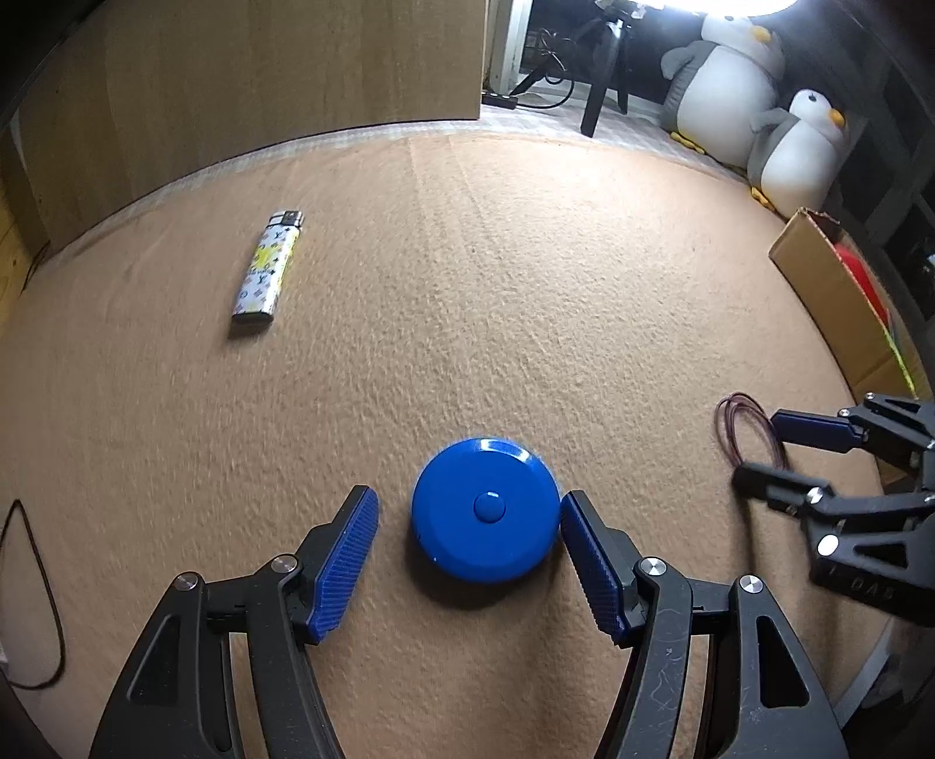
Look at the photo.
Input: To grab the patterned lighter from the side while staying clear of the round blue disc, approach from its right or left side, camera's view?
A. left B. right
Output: A.
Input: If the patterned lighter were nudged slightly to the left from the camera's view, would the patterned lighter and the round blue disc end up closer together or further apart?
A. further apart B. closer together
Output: A.
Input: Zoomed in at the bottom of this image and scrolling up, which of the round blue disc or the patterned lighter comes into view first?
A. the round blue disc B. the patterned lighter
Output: A.
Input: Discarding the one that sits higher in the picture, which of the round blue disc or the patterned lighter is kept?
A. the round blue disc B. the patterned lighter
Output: A.
